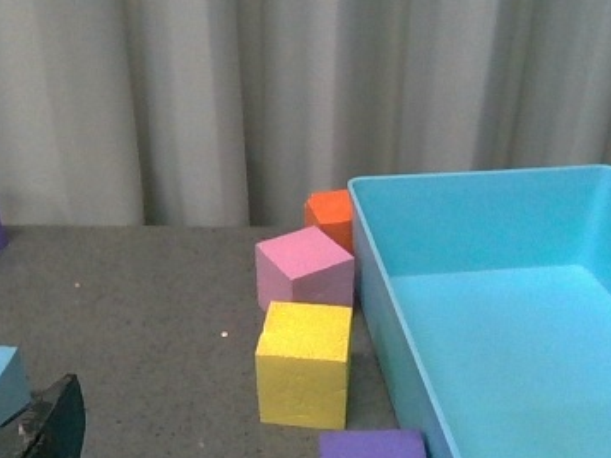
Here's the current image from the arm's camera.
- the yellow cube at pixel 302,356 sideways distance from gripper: 0.4 cm left.
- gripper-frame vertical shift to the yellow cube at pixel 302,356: 21.1 cm down.
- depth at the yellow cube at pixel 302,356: 43.3 cm.
